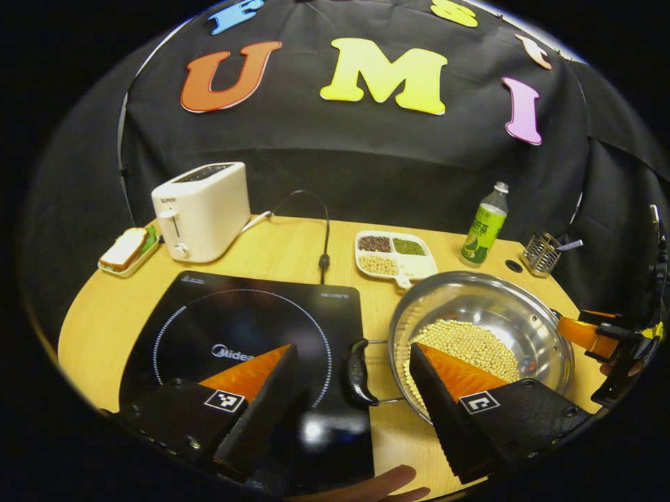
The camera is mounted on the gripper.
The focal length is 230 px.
Q: Quick one: depth of the point at 298,279? Use a full sentence.
A: The z-distance from the camera to the point at 298,279 is 13.7 inches.
Q: Who is nearer to the camera, the point at 262,199 or the point at 367,315? Use a full sentence.
A: For the point at 262,199 versus the point at 367,315, closer to the camera is the point at 367,315.
Q: For this image, determine the depth of the point at 196,222. Use a full sentence.
A: The camera is separated from the point at 196,222 by 12.2 inches.
